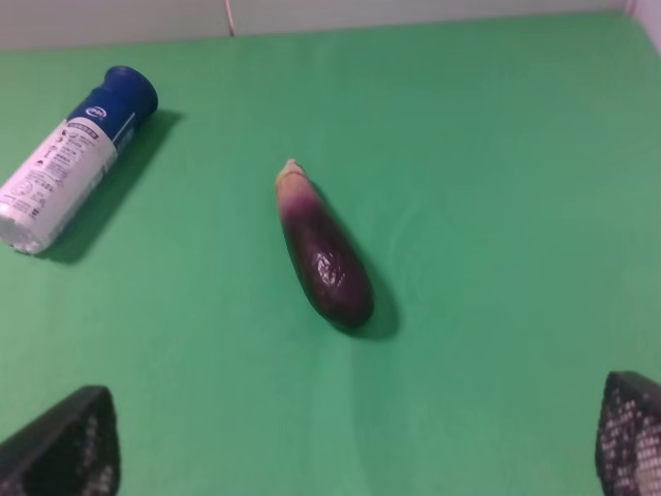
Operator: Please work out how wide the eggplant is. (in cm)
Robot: It measures about 4.0 cm.
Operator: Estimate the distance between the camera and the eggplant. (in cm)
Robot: Approximately 40.1 cm.
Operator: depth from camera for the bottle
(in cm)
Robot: 46.0 cm from the camera.
